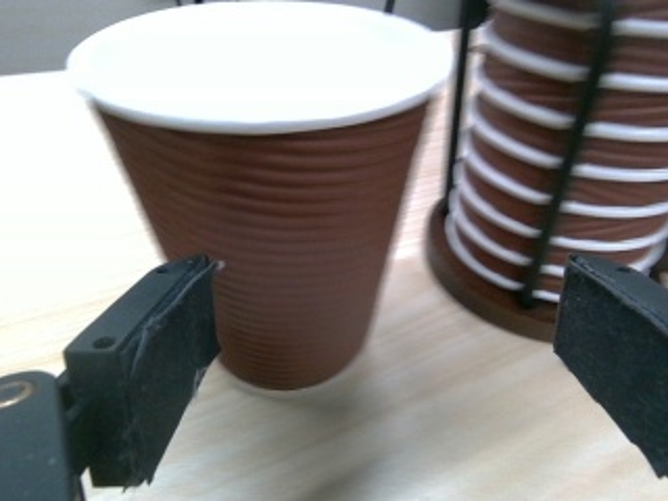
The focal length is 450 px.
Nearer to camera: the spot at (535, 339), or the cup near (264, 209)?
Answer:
The closer one is the cup near (264, 209).
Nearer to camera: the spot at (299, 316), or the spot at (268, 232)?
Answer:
The closer one is the spot at (268, 232).
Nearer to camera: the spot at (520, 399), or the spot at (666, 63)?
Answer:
The closer one is the spot at (666, 63).
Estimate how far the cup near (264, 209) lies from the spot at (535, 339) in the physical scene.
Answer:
That's roughly 13.2 centimetres.
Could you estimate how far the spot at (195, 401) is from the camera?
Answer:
I'd say 15.9 centimetres.
